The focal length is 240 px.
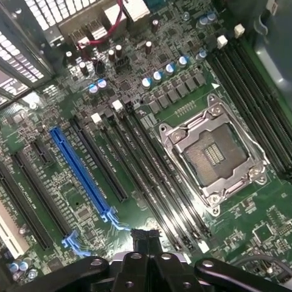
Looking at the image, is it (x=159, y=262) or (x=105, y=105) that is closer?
(x=159, y=262)

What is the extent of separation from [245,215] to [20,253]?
0.210 m

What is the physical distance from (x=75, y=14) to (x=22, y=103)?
9.4 cm

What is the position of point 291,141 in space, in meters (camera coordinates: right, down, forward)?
(0.144, -0.004, 0.243)

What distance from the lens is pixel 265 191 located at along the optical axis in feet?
0.790

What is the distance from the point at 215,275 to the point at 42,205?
0.173 metres

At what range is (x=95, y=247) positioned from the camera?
221 mm

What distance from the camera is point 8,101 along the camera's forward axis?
214 millimetres

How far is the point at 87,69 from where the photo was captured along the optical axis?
0.225 meters

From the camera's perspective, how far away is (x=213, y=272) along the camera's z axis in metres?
0.089

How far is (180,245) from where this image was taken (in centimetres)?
22.7

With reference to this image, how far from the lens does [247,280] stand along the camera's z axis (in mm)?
86

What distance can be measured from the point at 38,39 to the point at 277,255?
29.3 centimetres

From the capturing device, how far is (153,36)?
0.766ft

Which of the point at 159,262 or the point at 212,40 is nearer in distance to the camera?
the point at 159,262

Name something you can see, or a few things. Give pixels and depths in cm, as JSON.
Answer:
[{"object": "CPU socket", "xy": [213, 155], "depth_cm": 23.4}]

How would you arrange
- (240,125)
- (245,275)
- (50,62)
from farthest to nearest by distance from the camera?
(240,125) → (50,62) → (245,275)

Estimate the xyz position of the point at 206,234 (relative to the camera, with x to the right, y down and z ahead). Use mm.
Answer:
(56, 83, 223)
